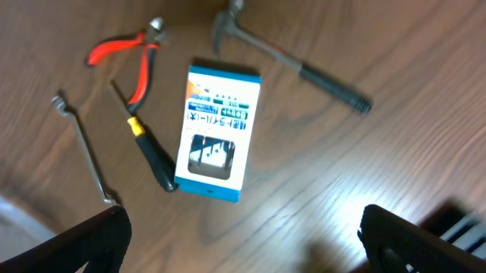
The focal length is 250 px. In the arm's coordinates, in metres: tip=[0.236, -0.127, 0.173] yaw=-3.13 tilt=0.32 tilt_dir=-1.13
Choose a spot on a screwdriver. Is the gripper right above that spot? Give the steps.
Screwdriver: at (162, 166)
Spot straight below the gripper: (264, 143)
Offset right in the picture ~ -0.115 m
Offset up in the picture ~ -0.029 m
Picture right, in the arm's axes = (cos(yaw), sin(yaw)) = (cos(-3.13), sin(-3.13)) = (-1.000, -0.012)
Picture up, in the arm's axes = (-sin(yaw), cos(yaw)) = (0.012, -1.000)
Move = offset right * picture right + offset up * picture up = -0.115 * (-1.000, -0.012) + (-0.029) * (0.012, -1.000) = (0.115, 0.030) m
New position = tip + move = (0.236, -0.127) + (0.115, 0.030) = (0.351, -0.097) m
Length of the move = sqrt(0.115**2 + 0.030**2) = 0.119 m
Lined up (within 0.02 m)? 0.119 >= 0.02, so no
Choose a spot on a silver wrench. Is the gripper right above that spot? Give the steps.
Silver wrench: at (58, 101)
Spot straight below the gripper: (264, 143)
Offset right in the picture ~ -0.257 m
Offset up in the picture ~ 0.045 m
Picture right, in the arm's axes = (cos(yaw), sin(yaw)) = (cos(-3.13), sin(-3.13)) = (-1.000, -0.012)
Picture up, in the arm's axes = (-sin(yaw), cos(yaw)) = (0.012, -1.000)
Move = offset right * picture right + offset up * picture up = -0.257 * (-1.000, -0.012) + 0.045 * (0.012, -1.000) = (0.258, -0.042) m
New position = tip + move = (0.236, -0.127) + (0.258, -0.042) = (0.494, -0.169) m
Length of the move = sqrt(0.258**2 + (-0.042)**2) = 0.261 m
Lined up (within 0.02 m)? 0.261 >= 0.02, so no
